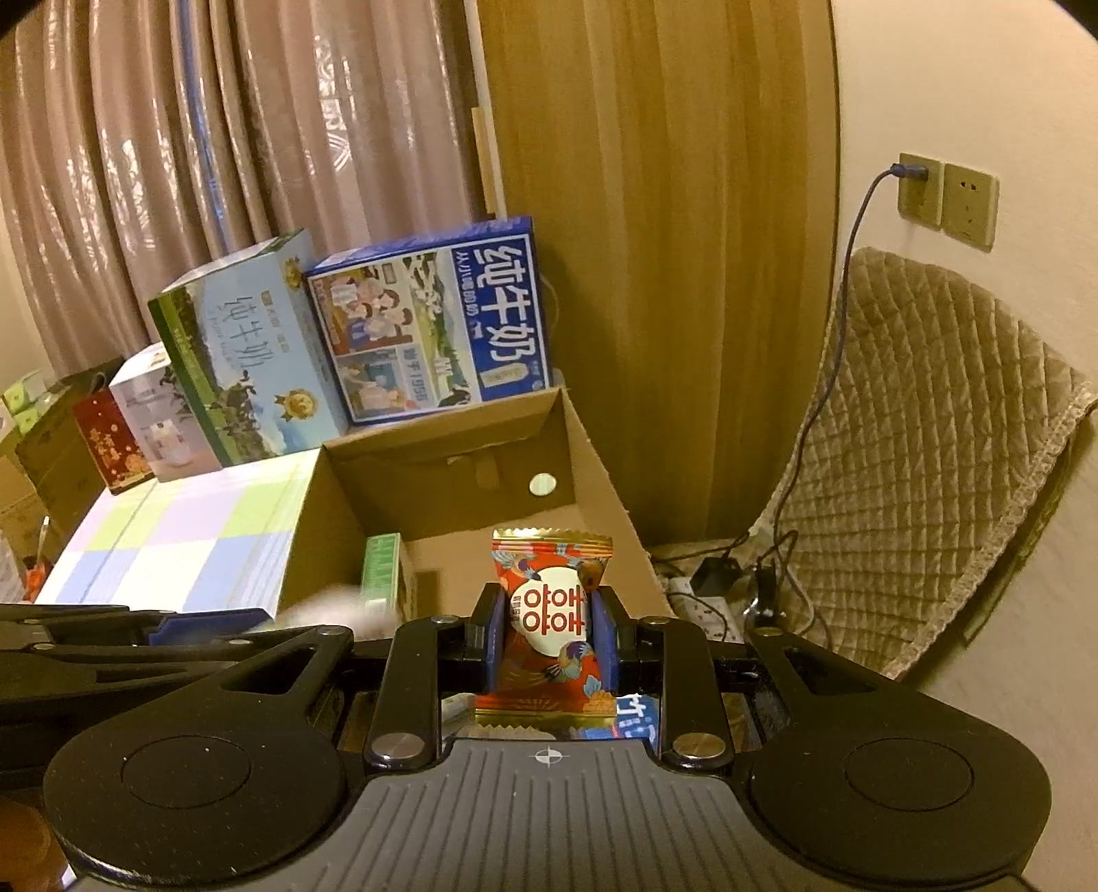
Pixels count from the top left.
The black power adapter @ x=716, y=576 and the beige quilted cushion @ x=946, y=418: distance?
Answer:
My estimate is 15.7 in.
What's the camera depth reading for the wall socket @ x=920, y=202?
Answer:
Maybe 17.5 in.
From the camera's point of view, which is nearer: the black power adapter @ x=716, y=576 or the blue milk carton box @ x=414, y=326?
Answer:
Closer: the blue milk carton box
